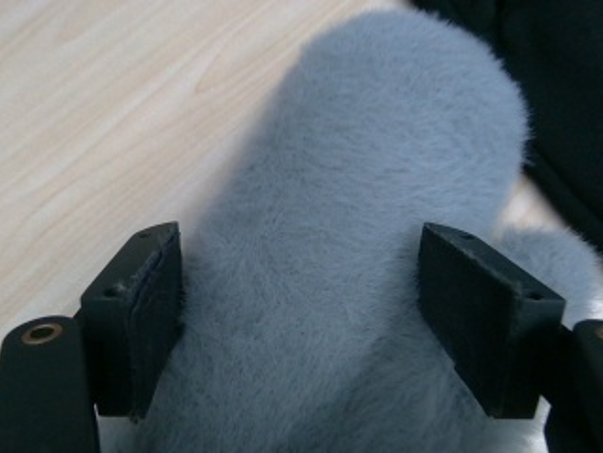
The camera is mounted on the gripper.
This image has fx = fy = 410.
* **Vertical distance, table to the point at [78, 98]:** 0.0 cm
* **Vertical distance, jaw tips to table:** 1.9 cm
